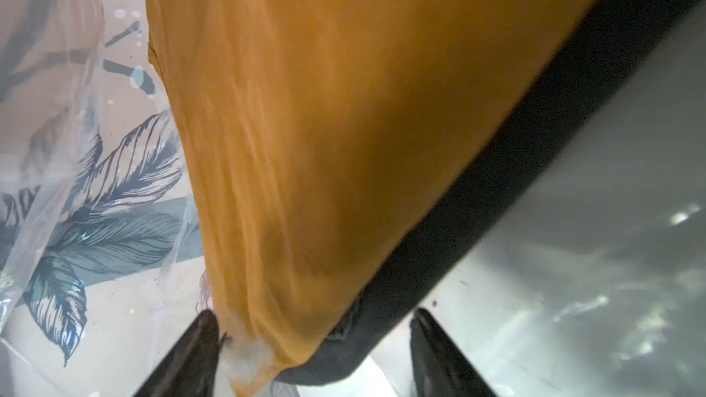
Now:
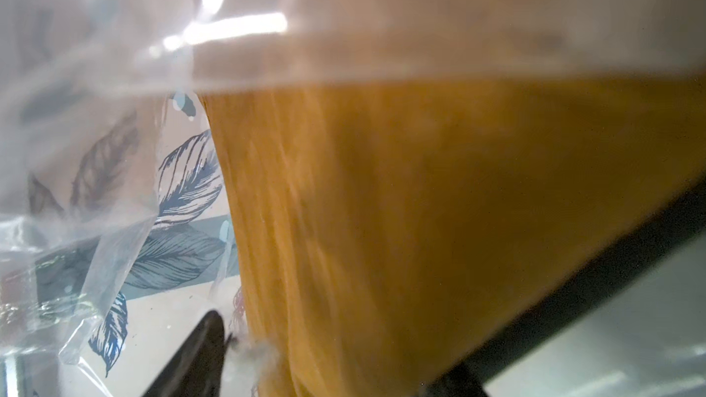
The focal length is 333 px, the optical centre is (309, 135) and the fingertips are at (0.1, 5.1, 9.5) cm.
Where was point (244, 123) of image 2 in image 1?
[200, 77]
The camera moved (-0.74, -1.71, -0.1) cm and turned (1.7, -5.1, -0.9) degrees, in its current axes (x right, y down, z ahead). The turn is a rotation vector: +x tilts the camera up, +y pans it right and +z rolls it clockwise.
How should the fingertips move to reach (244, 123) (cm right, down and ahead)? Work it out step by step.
Match in image 1: (200, 77)
Lens distortion: small, but non-square pixels can throw off triangulation
Depth ≈ 16.9 cm
Right of the camera = (x − centre x) × depth / focal length = (244 − 309) × 16.9 / 333 = -3.3 cm
Down from the camera = (y − centre y) × depth / focal length = (123 − 135) × 16.9 / 333 = -0.6 cm
Offset = (right, down, depth) − fingertips = (-3.3, -0.6, 16.9) − (0.1, 5.1, 9.5) = (-3.4, -5.7, 7.4) cm
Between the fingers? no
